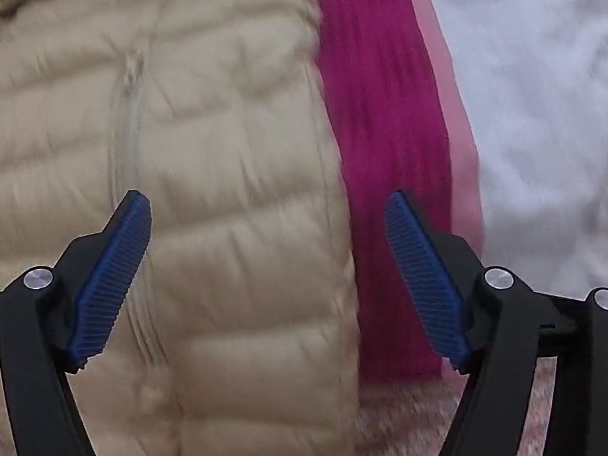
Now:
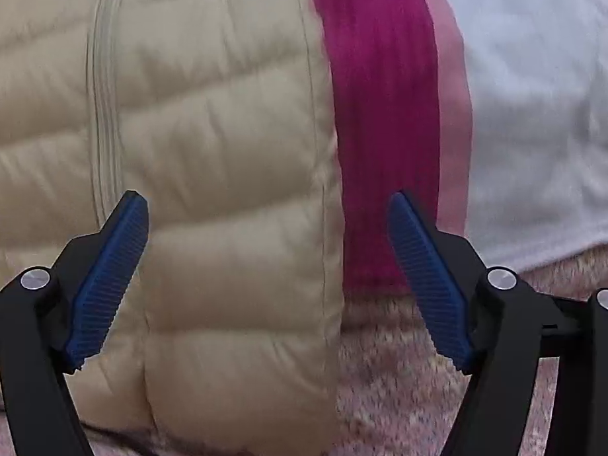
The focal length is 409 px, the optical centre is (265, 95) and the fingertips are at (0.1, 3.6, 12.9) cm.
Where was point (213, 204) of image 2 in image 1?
[238, 322]
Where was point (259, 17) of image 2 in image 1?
[276, 147]
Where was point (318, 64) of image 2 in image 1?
[335, 198]
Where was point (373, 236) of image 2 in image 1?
[386, 336]
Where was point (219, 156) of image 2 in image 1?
[244, 285]
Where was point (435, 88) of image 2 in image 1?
[449, 208]
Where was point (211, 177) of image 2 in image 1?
[237, 300]
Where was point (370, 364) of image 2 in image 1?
[385, 432]
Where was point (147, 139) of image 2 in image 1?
[175, 264]
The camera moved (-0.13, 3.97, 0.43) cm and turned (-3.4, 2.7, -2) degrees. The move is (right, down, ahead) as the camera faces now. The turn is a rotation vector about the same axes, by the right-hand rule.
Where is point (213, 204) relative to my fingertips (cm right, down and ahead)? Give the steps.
In image 1: (238, 322)
Lens distortion: too large to triangulate
Depth by eye ≈ 13.8 cm
Right of the camera = (x - centre x) · depth / focal length = (213 - 265) · 13.8 / 409 = -1.8 cm
Down from the camera = (y - centre y) · depth / focal length = (204 - 95) · 13.8 / 409 = 3.7 cm
From the fingertips = (right, down, depth) - fingertips = (-1.8, 3.7, 13.8) - (0.1, 3.6, 12.9) = (-1.9, 0.1, 0.9) cm
Between the fingers? maybe
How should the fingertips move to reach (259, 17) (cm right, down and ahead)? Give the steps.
In image 1: (276, 147)
Lens distortion: small
Corrected for the turn = (276, 147) rotated by (3.4, -2.7, 2) degrees = (255, 123)
Parallax in y = 123 - 17 = 106 px
Pixels from centre = 123 - 95 = 28 px
Depth = (focal length · move down - pixels from centre · move ahead) / parallax = (409 · 3.97 - 28 · 0.43) / 106 = (1623.73 - 12.04) / 106 = 1611.69 / 106 = 15.2 cm
Right of the camera = (x - centre x) · depth / focal length = (259 - 265) · 15.2 / 409 = -0.2 cm
Down from the camera = (y - centre y) · depth / focal length = (17 - 95) · 15.2 / 409 = -2.9 cm
From the fingertips = (right, down, depth) - fingertips = (-0.2, -2.9, 15.2) - (0.1, 3.6, 12.9) = (-0.3, -6.5, 2.3) cm
Between the fingers? no
